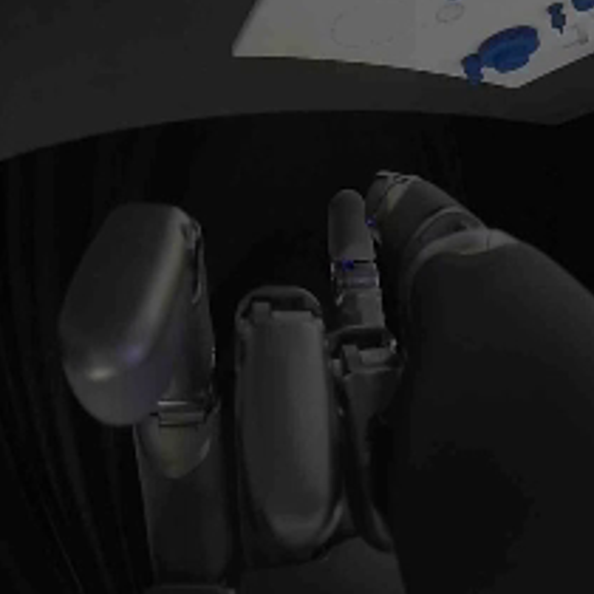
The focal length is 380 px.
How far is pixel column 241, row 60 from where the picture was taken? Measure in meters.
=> 0.304 meters.
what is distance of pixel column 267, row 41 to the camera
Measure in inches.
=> 10.8 inches.
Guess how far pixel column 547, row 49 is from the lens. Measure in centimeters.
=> 35.3 centimeters.
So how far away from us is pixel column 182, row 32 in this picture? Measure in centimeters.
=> 24.9 centimeters.
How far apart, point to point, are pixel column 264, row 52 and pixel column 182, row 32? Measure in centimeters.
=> 6.8 centimeters.
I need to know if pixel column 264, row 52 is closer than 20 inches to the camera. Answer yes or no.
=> Yes.
